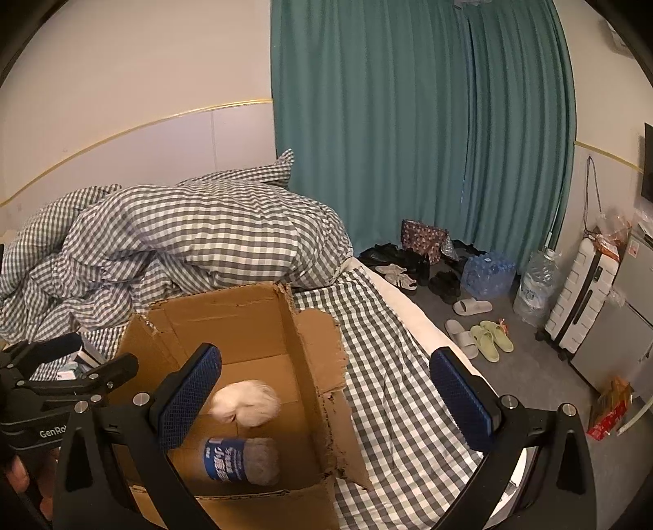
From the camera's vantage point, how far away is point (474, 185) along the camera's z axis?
1.777 metres

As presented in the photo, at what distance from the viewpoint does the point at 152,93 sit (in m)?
0.837

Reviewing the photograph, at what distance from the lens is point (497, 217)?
172.3 centimetres

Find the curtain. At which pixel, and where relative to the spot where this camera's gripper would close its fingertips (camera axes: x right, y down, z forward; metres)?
(408, 122), offset (0.573, -1.096, 1.347)

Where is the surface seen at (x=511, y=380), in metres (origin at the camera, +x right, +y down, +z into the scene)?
(0.911, 0.527, 0.914)

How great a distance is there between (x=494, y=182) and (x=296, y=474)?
86.96 inches

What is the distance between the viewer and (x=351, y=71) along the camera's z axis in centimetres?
117.6

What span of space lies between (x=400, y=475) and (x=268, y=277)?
34.8 centimetres

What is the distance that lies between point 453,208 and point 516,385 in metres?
1.540

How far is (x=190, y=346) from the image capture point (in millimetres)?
369

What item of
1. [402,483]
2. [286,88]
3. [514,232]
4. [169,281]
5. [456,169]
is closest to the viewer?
[402,483]

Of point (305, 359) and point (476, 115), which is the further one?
point (476, 115)

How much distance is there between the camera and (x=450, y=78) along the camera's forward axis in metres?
1.331

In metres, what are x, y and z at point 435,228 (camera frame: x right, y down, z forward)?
(0.870, -0.367, 1.876)

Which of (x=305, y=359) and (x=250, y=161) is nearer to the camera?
(x=305, y=359)

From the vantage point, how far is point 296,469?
0.248 meters

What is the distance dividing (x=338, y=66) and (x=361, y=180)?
79.5 cm

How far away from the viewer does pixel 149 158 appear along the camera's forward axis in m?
1.015
